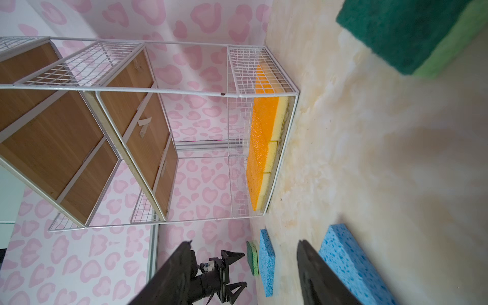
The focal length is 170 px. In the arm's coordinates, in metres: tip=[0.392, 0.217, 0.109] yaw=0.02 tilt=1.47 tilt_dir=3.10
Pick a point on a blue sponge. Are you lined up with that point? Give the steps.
Blue sponge: pixel (351, 266)
Where the gripper would land, going straight down: (400, 234)
Gap right in the image ≈ -0.010 m
Gap up in the image ≈ -0.039 m
Image right, in the arm's axes = (cos(yaw), sin(yaw)) = (cos(0.02), sin(0.02)) = (1.000, 0.020)
Image up, in the arm's axes = (-sin(yaw), cos(yaw)) = (-0.020, 1.000)
Move = gap right × image right + gap up × image up = -0.010 × (1.000, 0.020) + (-0.039) × (-0.020, 1.000) = (-0.009, -0.039) m
Goal = tip + move = (0.392, 0.217) + (-0.009, -0.039) = (0.383, 0.178) m
Length of the move = √((-0.009)² + (-0.039)²) = 0.040 m
Lined up (within 0.02 m)? 0.040 ≥ 0.02, so no
